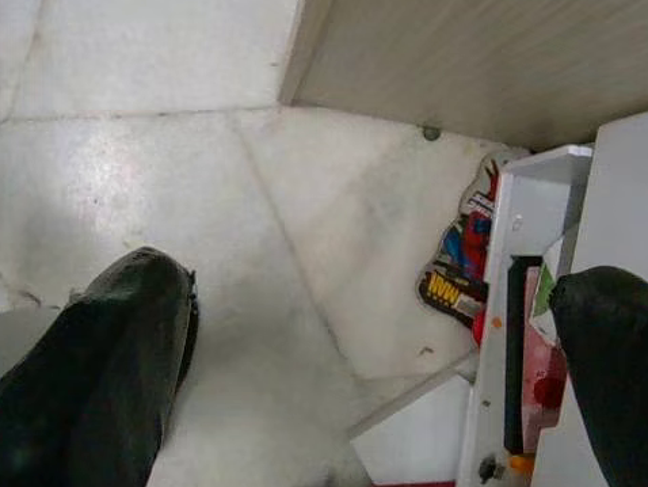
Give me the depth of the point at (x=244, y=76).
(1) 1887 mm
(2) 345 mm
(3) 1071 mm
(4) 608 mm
4
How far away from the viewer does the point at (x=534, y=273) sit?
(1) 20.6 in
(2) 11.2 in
1
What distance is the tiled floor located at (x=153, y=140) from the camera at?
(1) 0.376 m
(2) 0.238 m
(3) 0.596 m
3
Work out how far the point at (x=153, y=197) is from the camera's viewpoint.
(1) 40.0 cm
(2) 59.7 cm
2
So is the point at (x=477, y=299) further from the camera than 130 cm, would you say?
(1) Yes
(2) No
2
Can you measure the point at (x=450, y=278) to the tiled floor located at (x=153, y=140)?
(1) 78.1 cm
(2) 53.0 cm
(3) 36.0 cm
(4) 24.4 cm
3
